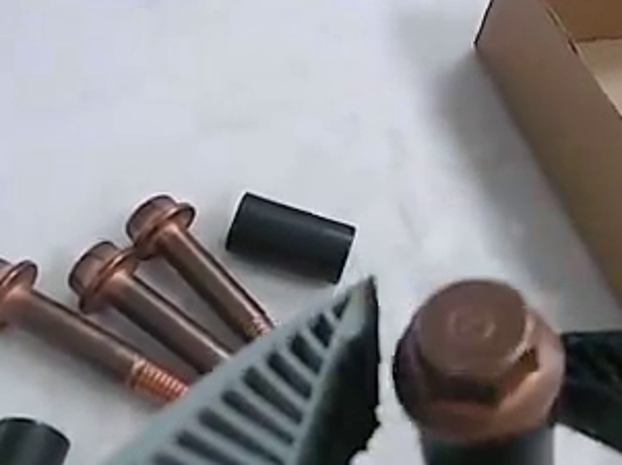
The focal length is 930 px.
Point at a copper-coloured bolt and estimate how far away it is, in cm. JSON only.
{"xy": [158, 226], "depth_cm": 29.4}
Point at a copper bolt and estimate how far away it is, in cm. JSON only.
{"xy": [106, 282], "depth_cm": 28.3}
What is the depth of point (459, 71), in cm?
40.4
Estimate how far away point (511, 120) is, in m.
0.391
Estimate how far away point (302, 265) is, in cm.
30.8
